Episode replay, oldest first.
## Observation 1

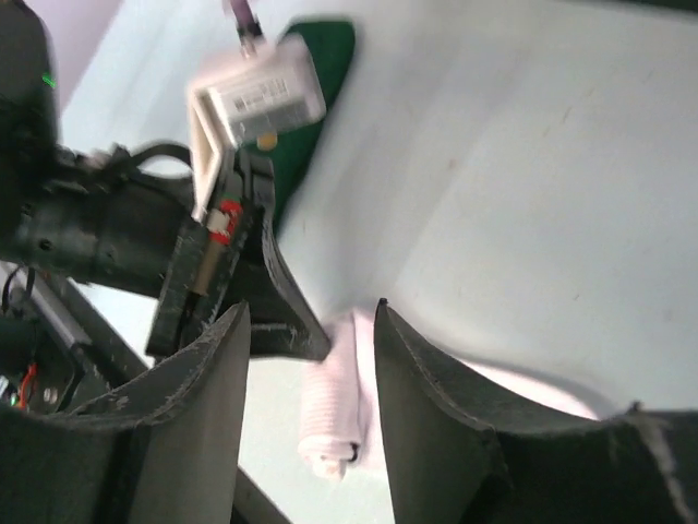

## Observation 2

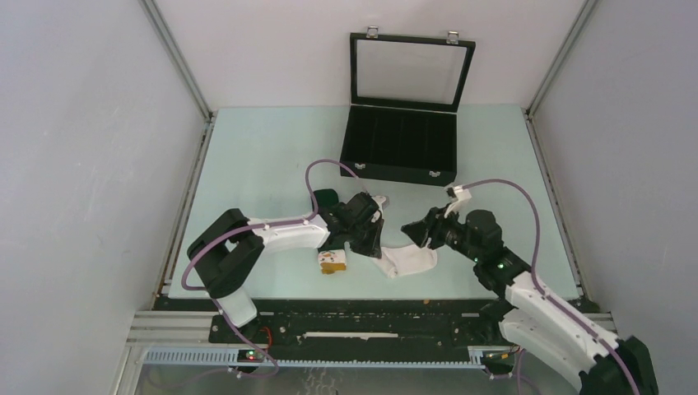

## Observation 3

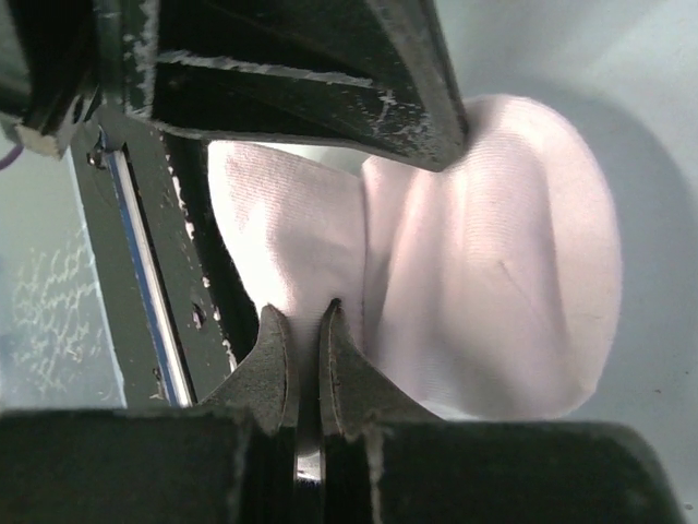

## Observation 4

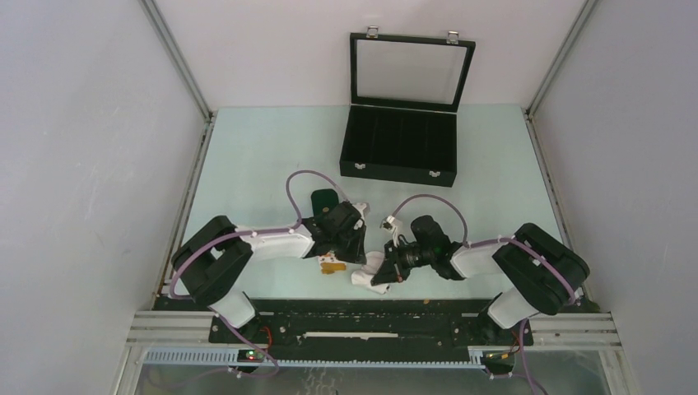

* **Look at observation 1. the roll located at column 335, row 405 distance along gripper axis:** 26 mm
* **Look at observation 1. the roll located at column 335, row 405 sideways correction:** Right by 12 mm
